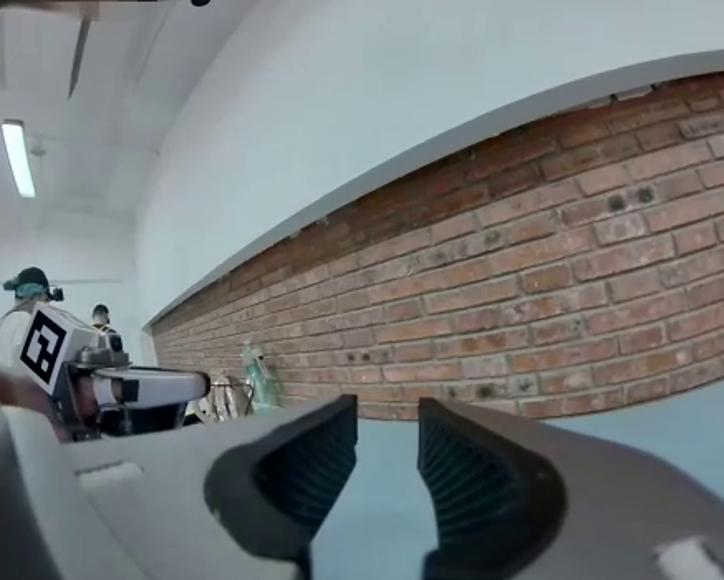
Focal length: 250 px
The photo places point (381, 454) at a depth of 551 millimetres.
The photo places point (501, 141) at a depth of 476 millimetres.
The photo places point (328, 322) at a depth of 827 millimetres.
The photo places point (383, 509) at a depth of 378 millimetres.
The photo places point (388, 126) at a depth of 501 millimetres.
The photo places point (287, 68) at a depth of 725 millimetres.
